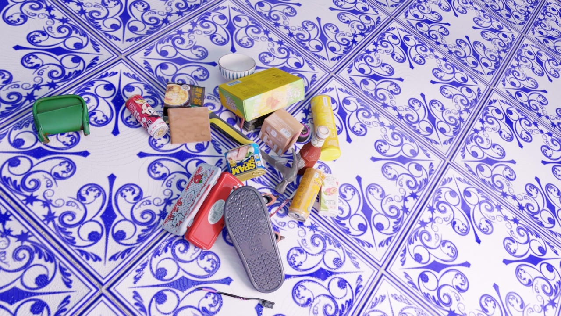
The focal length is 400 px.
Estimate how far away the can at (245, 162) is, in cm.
110.6
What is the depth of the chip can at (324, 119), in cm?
126.3
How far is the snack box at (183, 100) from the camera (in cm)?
118.8
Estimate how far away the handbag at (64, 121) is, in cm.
105.6
